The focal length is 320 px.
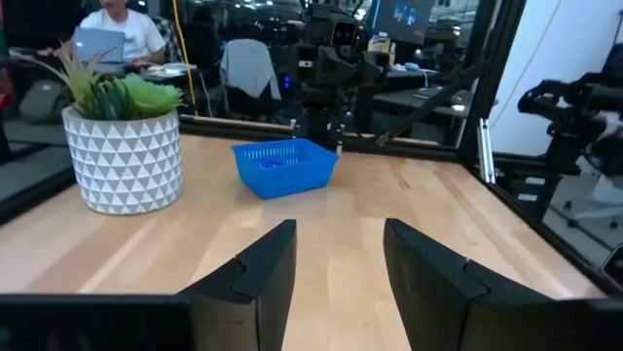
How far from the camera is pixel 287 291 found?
0.083 meters

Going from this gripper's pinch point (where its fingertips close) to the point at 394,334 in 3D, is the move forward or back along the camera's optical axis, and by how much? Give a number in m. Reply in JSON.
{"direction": "forward", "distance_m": 0.179}

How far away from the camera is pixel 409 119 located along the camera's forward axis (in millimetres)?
705

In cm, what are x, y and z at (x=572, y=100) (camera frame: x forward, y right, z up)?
(71.2, 59.1, 17.8)

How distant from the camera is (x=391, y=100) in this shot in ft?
3.853

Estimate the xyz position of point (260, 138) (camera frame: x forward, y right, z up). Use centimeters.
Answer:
(76.7, -13.0, 9.6)

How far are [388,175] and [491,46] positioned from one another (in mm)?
354

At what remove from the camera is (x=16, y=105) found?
2836mm

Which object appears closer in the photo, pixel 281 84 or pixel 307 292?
pixel 307 292

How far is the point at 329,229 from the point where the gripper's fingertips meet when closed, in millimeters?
335

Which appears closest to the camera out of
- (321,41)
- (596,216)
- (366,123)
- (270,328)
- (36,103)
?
(270,328)

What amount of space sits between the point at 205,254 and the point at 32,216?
0.235 metres

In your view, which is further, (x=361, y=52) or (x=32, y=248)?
(x=361, y=52)

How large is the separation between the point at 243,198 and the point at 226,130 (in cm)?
32.2

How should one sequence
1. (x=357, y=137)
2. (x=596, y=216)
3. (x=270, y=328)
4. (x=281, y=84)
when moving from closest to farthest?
(x=270, y=328) < (x=357, y=137) < (x=281, y=84) < (x=596, y=216)

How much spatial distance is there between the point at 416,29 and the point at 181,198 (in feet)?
4.271

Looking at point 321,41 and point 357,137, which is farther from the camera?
point 357,137

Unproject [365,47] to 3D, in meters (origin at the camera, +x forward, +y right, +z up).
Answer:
(0.573, 0.094, 0.239)

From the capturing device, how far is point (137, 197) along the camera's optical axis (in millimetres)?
414

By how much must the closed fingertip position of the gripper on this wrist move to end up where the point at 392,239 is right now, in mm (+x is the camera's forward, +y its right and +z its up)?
(-13, 14, 1)

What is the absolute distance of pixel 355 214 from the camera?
0.486 meters

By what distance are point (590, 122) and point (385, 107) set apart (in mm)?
645

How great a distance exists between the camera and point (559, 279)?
0.388 metres

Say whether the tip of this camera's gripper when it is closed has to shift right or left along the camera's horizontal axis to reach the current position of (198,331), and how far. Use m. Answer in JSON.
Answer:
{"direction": "left", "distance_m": 0.023}

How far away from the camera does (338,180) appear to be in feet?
1.964

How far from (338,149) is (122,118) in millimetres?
463

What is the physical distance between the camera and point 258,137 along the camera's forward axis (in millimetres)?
767
